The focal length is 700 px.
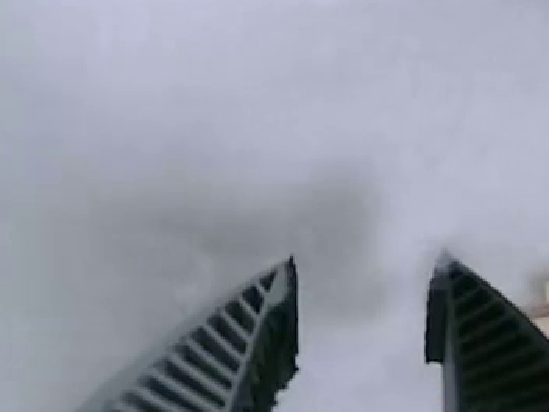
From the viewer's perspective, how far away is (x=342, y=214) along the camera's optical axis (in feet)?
0.470

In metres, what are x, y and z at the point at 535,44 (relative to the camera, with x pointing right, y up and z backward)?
(0.054, 0.033, -0.140)

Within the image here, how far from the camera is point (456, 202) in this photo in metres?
0.141

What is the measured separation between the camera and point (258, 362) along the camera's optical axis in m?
0.107

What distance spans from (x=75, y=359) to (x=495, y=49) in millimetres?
106

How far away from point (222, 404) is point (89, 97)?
78 millimetres

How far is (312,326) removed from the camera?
143 millimetres

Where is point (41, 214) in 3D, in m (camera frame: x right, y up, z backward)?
(-0.048, -0.002, -0.150)

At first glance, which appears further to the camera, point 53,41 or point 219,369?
point 53,41

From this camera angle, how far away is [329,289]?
0.143 m

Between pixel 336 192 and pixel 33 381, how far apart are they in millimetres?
71

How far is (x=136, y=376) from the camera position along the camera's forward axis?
10.0 centimetres

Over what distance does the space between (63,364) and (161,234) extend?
3.2cm

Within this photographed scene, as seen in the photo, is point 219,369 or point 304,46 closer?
point 219,369

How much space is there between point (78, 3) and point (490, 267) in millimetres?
102

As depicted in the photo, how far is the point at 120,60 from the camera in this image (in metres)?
0.149

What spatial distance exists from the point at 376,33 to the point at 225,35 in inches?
1.25

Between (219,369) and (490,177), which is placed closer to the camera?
(219,369)

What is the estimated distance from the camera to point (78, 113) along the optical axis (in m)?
0.150

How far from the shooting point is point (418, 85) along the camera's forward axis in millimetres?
142

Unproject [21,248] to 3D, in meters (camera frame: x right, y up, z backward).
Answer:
(-0.051, -0.009, -0.150)
